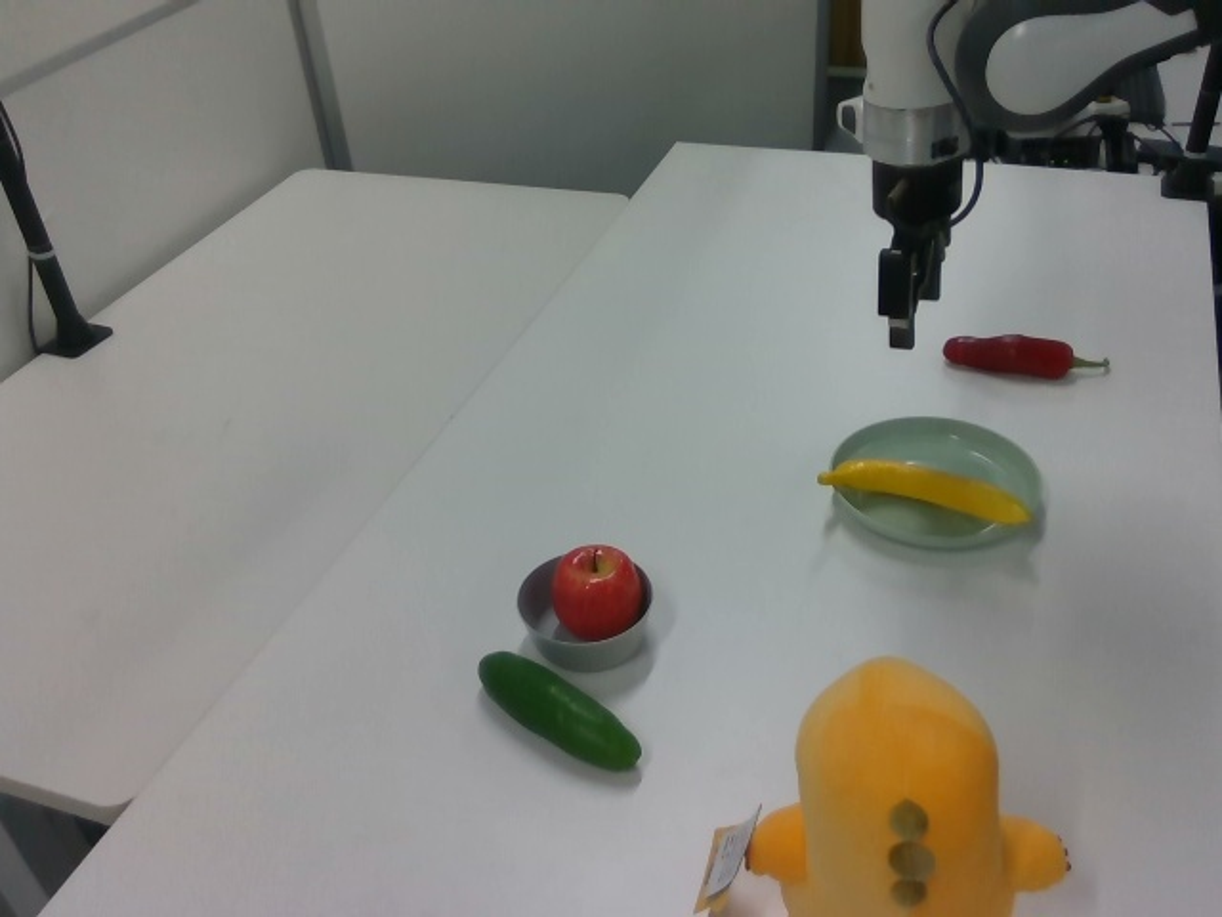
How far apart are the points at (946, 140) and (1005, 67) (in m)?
0.136
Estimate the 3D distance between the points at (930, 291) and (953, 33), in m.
0.274
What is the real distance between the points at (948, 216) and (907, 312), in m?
0.086
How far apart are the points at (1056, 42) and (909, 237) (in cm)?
23.0
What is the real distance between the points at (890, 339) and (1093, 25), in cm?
32.9
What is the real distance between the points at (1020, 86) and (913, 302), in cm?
24.0
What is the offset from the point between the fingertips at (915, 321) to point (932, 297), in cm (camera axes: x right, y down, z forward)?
2.3, -2.7, 2.5
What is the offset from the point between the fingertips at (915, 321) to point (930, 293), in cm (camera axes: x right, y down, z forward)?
2.1, -3.0, 2.4
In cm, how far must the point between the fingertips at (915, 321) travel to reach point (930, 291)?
4.4
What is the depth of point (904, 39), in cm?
89.2
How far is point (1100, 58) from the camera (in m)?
0.790
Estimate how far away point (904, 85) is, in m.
0.916
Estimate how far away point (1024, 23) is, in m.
0.790
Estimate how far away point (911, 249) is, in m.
0.994
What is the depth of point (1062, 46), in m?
0.787
